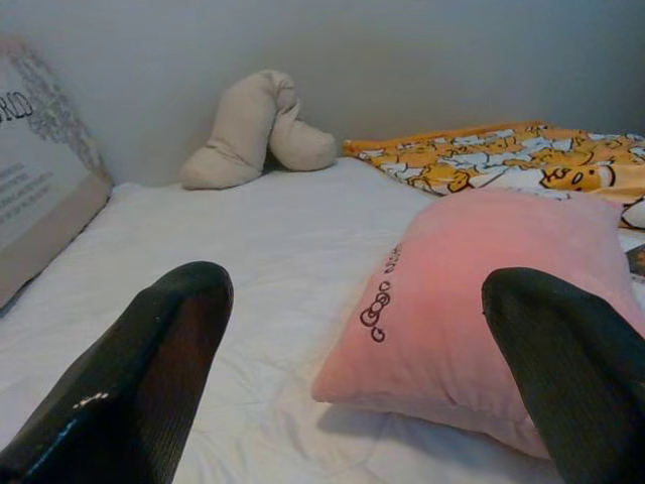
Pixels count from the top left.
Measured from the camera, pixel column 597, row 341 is 7 cm away.
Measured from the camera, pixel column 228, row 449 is 35 cm away.
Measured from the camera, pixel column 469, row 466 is 33 cm away.
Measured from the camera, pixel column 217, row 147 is 122 cm away.
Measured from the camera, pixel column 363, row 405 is 35 cm away.
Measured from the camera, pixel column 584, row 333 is 7 cm away.
